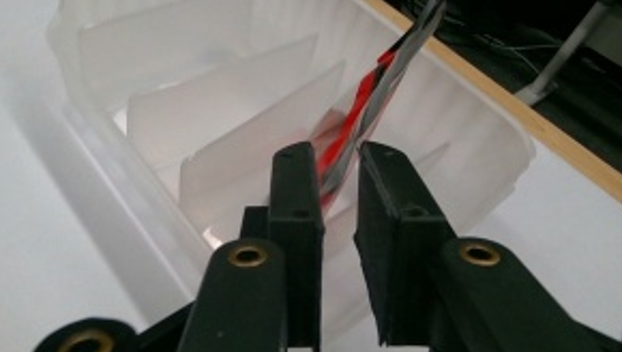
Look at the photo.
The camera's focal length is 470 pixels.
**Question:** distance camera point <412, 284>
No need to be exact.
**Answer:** 0.08 m

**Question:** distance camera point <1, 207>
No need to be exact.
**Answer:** 0.23 m

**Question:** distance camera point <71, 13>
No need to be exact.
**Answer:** 0.25 m

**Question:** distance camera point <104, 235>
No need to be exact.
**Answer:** 0.24 m

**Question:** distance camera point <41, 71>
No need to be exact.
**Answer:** 0.29 m

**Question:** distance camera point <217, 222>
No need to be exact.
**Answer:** 0.26 m

